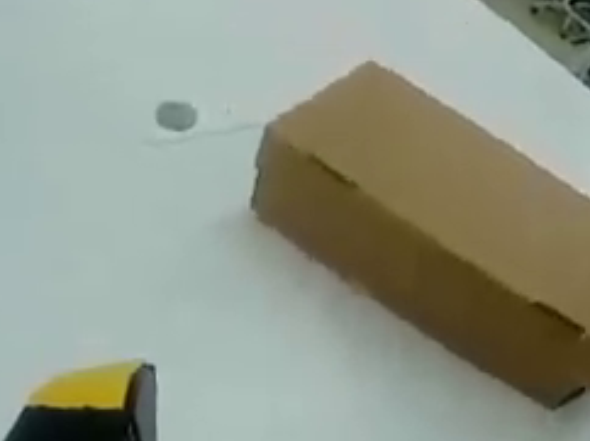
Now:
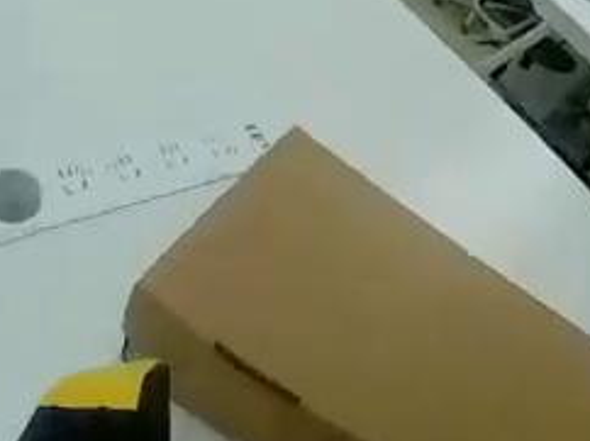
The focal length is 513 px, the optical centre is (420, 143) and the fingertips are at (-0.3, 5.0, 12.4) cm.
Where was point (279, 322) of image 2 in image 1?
[352, 151]
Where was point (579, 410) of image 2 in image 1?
[579, 244]
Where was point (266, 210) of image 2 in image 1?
[350, 97]
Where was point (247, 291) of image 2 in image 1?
[333, 133]
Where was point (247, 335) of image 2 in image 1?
[331, 153]
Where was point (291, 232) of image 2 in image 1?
[364, 109]
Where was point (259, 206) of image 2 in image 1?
[345, 95]
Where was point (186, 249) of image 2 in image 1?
[297, 111]
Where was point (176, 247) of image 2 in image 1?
[291, 110]
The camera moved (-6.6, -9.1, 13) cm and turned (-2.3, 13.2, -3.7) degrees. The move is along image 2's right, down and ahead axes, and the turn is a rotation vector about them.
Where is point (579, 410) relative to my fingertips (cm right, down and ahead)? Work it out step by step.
In image 1: (579, 244)
Lens distortion: too large to triangulate
Estimated depth ~ 26.5 cm
Right of the camera ~ 9.4 cm
Down from the camera ~ 15.9 cm
Offset = (right, down, depth) - fingertips = (9.4, 15.9, 26.5) - (-0.3, 5.0, 12.4) = (9.7, 10.9, 14.1) cm
Between the fingers? no
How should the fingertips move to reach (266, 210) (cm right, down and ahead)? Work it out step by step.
In image 1: (350, 97)
Lens distortion: small
Without the rotation = (350, 97) rotated by (2.3, -13.2, 3.7) degrees = (227, 64)
Shift in y = 64 - 210 = -146 px
Pixels from centre = 64 - 143 = -79 px
Depth = (focal length * move down - pixels from centre * move ahead) / shift = (513 * (-9.1) - (-79) * 13) / (-146) = (-4668.3 - (-1027)) / (-146) = -3641.3 / (-146) = 24.9 cm
Right of the camera ~ -7.8 cm
Down from the camera ~ 3.4 cm
Offset = (right, down, depth) - fingertips = (-7.8, 3.4, 24.9) - (-0.3, 5.0, 12.4) = (-7.5, -1.6, 12.5) cm
Between the fingers? no
